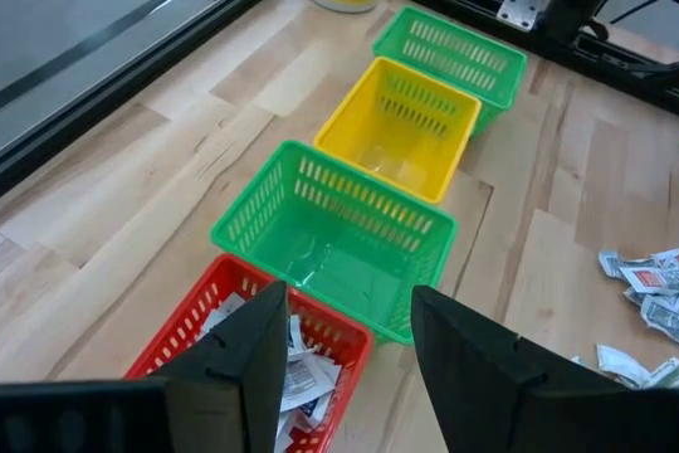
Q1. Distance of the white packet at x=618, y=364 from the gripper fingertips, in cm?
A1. 32 centimeters.

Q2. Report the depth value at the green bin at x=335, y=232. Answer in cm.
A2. 35 centimeters.

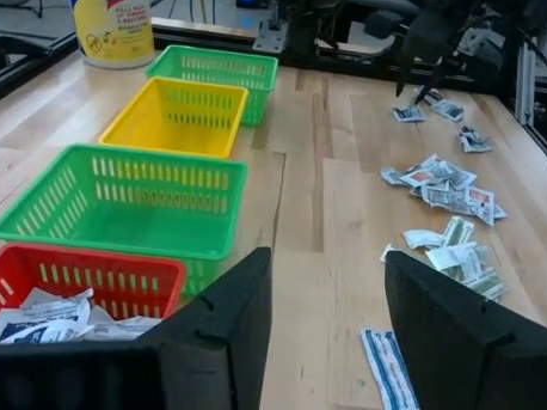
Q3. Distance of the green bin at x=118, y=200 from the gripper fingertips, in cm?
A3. 29 centimeters.

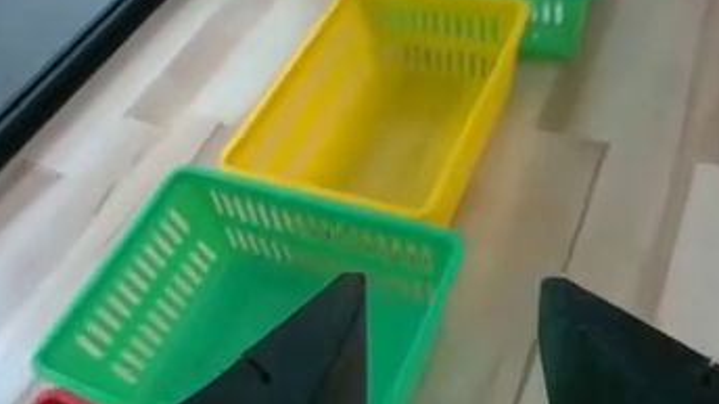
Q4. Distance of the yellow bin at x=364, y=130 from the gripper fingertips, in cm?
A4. 30 centimeters.

